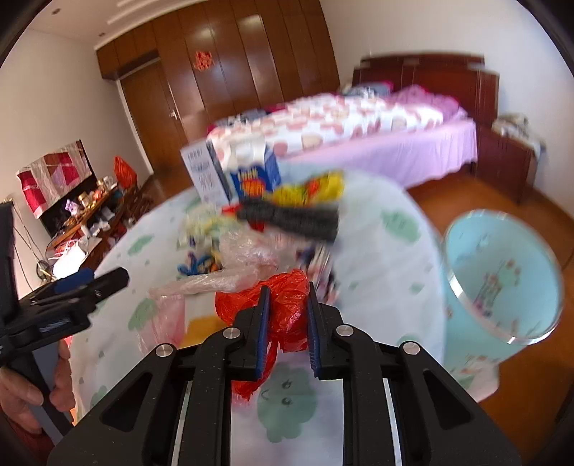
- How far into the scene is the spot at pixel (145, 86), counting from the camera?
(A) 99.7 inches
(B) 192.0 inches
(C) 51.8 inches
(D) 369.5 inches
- (A) 99.7 inches
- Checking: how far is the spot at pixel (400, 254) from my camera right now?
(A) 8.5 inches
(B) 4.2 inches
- (A) 8.5 inches
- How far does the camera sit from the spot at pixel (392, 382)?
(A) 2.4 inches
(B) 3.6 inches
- (A) 2.4 inches
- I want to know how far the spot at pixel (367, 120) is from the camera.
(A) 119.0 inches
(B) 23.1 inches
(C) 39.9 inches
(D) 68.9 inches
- (C) 39.9 inches
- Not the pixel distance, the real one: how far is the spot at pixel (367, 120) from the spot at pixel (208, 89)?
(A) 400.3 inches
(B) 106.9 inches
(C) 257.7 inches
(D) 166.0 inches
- (B) 106.9 inches
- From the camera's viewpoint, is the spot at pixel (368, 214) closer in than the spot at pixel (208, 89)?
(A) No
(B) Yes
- (B) Yes
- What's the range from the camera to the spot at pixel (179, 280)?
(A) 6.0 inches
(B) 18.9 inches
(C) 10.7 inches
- (C) 10.7 inches
